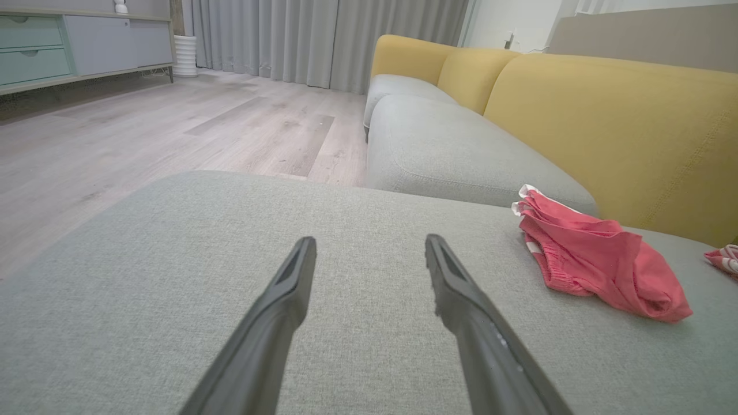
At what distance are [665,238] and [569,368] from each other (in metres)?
0.47

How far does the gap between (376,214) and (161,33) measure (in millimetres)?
2881

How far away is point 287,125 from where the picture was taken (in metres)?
1.92

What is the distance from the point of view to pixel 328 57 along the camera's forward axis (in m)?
3.35

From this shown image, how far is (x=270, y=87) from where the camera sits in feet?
9.72

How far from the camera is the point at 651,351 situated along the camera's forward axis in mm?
237

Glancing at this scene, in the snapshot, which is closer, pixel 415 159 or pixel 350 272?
pixel 350 272

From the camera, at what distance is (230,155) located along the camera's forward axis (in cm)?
135.0

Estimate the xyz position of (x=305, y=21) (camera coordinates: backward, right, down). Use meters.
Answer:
(-3.146, -0.724, -2.266)

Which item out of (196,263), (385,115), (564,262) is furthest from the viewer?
(385,115)

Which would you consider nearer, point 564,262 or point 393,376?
point 393,376

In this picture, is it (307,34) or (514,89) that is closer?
(514,89)

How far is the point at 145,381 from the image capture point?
0.553 ft

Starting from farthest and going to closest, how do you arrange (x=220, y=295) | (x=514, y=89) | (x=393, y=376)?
(x=514, y=89), (x=220, y=295), (x=393, y=376)

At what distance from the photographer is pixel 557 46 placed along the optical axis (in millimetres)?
1494

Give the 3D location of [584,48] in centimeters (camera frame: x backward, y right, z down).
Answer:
(-129.4, 103.0, -82.1)

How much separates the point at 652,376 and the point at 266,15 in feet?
13.24

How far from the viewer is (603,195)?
0.73 metres

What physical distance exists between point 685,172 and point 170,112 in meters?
2.36

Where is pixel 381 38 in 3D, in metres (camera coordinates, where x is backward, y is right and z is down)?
(-2.580, 0.119, -1.686)

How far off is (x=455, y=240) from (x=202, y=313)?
0.27m

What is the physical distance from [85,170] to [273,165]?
0.71 metres

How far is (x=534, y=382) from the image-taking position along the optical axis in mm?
55
